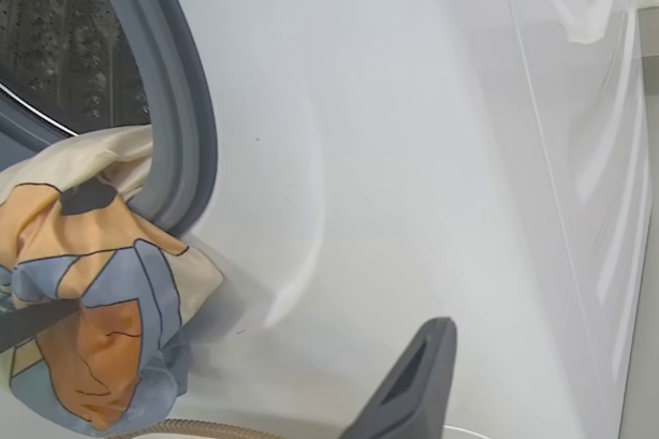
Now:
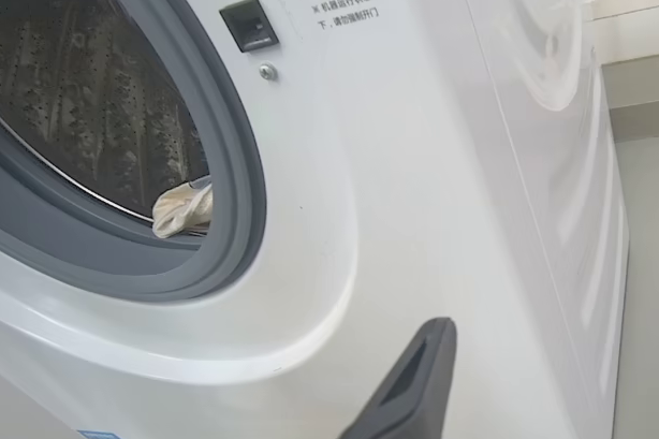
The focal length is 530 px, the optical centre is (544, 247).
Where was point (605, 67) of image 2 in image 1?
[639, 10]
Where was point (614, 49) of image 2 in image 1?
out of view
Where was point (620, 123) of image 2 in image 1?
[652, 74]
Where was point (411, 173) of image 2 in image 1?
[389, 96]
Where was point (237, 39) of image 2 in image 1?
out of view
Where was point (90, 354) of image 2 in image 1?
hidden
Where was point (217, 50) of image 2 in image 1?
out of view
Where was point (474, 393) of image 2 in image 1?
[467, 374]
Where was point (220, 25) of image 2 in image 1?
out of view
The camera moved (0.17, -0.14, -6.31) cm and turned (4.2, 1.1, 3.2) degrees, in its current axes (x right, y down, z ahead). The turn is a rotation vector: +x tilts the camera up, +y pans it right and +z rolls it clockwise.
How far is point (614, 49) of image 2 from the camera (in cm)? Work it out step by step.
Match in image 1: out of view, so can't triangulate
Depth: about 105.6 cm
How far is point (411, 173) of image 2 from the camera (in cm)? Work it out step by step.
Match in image 1: (389, 96)
Lens distortion: small
Corrected for the turn = (389, 96) rotated by (-4.2, -1.1, -3.2) degrees = (374, 145)
Disparity in x = 374 - 411 = -37 px
Pixels from centre = 374 - 544 = -170 px
Depth = (focal length * move right - pixels from centre * move ahead) / disparity = (530 * 0.17 - (-170) * (-6.31)) / (-37) = (90.1 - 1072.7) / (-37) = -982.6 / (-37) = 26.6 cm
